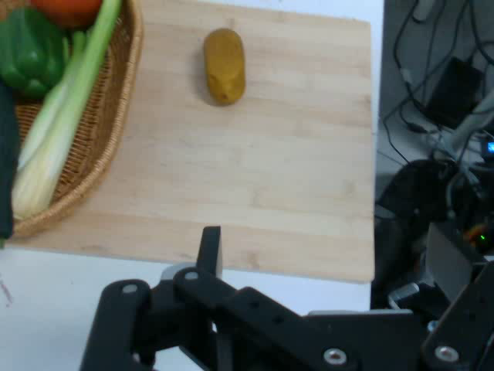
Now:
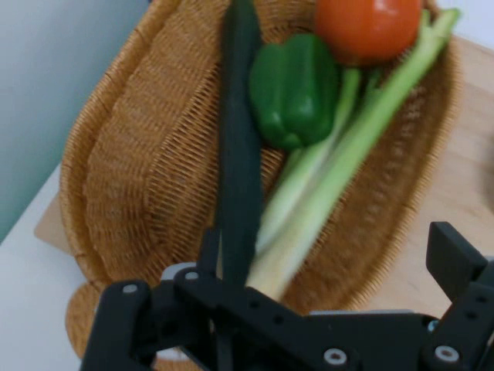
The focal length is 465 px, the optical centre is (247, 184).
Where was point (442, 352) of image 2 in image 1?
on the gripper
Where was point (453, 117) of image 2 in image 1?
[138, 35]
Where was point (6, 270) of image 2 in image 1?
out of view
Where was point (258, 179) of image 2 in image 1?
[12, 116]
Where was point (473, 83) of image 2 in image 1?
[173, 23]
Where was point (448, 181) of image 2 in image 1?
[171, 91]
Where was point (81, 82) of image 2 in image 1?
out of view
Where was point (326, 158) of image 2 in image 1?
[67, 92]
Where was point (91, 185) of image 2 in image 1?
out of view
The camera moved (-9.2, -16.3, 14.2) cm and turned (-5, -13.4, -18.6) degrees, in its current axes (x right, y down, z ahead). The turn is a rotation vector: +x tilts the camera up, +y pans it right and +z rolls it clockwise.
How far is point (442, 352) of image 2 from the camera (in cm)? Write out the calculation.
Same point in image 1: it moves with the camera, so can't triangulate
Estimated depth ~ 9.6 cm
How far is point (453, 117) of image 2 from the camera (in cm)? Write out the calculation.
Same point in image 1: (138, 35)
Lens distortion: small
Corrected for the turn = (138, 35) rotated by (5, 13.4, 18.6) degrees = (306, -18)
Shift in x = 306 - 453 = -147 px
Pixels from centre = 306 - 247 = 59 px
Depth = (focal length * move right - pixels from centre * move ahead) / shift = (465 * (-9.2) - 59 * 14.2) / (-147) = (-4278 - 837.8) / (-147) = -5115.8 / (-147) = 34.8 cm
